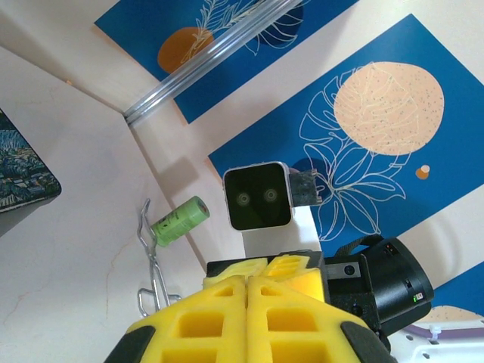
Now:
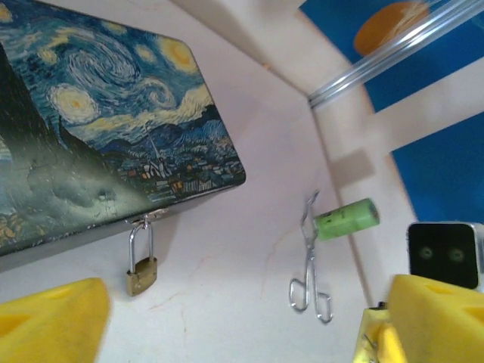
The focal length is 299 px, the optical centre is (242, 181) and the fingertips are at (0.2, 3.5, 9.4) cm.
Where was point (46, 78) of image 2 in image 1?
out of view
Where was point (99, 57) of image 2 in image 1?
out of view
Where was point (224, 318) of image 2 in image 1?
[64, 355]
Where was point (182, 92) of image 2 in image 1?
out of view
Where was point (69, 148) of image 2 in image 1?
out of view
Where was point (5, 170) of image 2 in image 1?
out of view
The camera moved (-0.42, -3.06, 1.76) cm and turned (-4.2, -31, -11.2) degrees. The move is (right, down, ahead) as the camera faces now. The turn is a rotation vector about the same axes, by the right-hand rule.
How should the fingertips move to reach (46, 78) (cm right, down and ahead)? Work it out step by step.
Same point in image 1: out of view, so can't triangulate
Estimated depth ≈ 20.0 cm
Right of the camera ≈ -13.3 cm
Down from the camera ≈ -7.0 cm
From the fingertips = (right, down, depth) − fingertips = (-13.3, -7.0, 20.0) − (0.2, 3.5, 9.4) = (-13.5, -10.5, 10.6) cm
Is that point where the fingertips would close? no
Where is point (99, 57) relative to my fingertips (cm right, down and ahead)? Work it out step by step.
Same point in image 1: out of view, so can't triangulate
Estimated depth ≈ 23.8 cm
Right of the camera = (x − centre x) × depth ÷ focal length = (99 − 242) × 23.8 ÷ 299 = -11.4 cm
Down from the camera = (y − centre y) × depth ÷ focal length = (57 − 181) × 23.8 ÷ 299 = -9.9 cm
From the fingertips = (right, down, depth) − fingertips = (-11.4, -9.9, 23.8) − (0.2, 3.5, 9.4) = (-11.6, -13.4, 14.4) cm
Is that point where the fingertips would close? no
